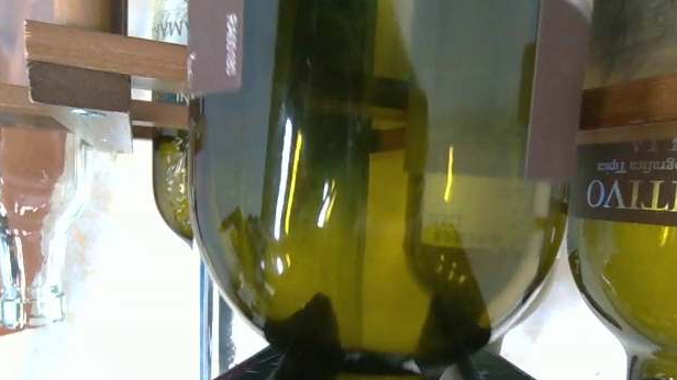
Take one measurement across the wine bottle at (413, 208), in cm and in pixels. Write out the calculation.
True size ≈ 7.8 cm
Opposite edges: (192, 208), (564, 208)
Size in pixels = 564 − 192 = 372 px
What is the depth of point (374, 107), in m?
0.08
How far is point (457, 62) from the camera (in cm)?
8.3
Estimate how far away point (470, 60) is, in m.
0.08
